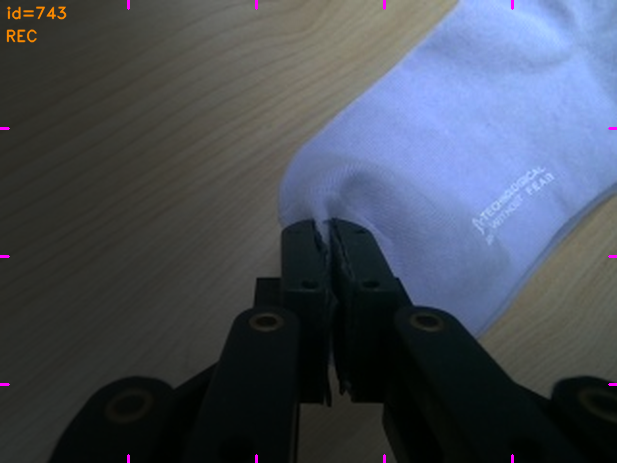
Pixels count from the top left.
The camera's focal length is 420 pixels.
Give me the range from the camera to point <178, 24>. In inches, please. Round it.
8 inches
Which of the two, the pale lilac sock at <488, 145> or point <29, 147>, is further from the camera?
point <29, 147>
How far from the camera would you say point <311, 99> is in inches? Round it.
8 inches
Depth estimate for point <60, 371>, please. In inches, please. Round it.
5 inches
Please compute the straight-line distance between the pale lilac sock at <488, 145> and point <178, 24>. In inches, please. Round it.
6 inches
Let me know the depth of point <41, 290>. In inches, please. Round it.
6 inches
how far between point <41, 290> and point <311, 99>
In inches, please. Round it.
5 inches
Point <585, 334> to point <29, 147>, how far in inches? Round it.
9 inches
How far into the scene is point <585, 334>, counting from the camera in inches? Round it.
7 inches
